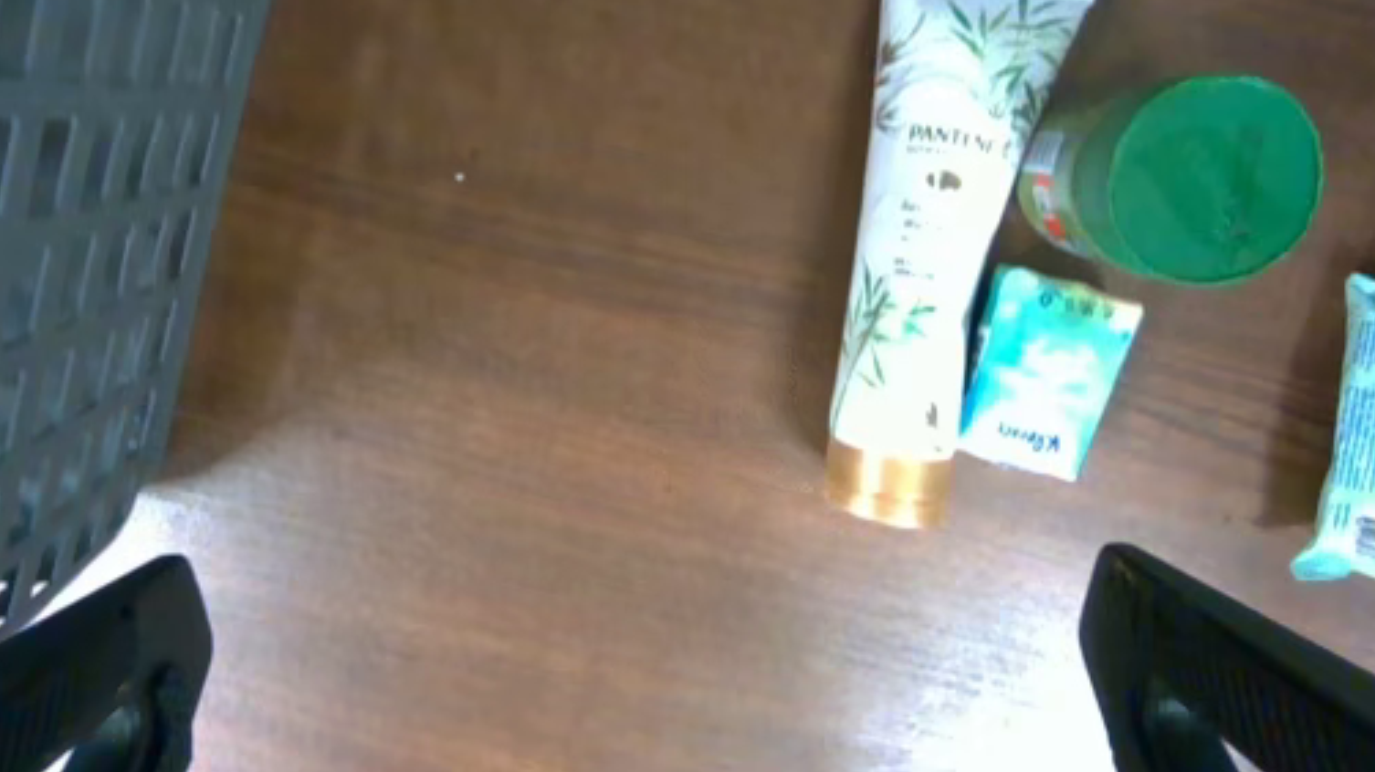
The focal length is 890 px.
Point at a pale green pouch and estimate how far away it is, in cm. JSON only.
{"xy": [1061, 329], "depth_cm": 33.5}
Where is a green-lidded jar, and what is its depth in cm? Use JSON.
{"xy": [1170, 187], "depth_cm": 27.4}
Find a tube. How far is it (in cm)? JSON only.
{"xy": [981, 26], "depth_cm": 32.6}
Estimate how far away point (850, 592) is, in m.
0.388
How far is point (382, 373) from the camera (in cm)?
38.2
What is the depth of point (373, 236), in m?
0.373
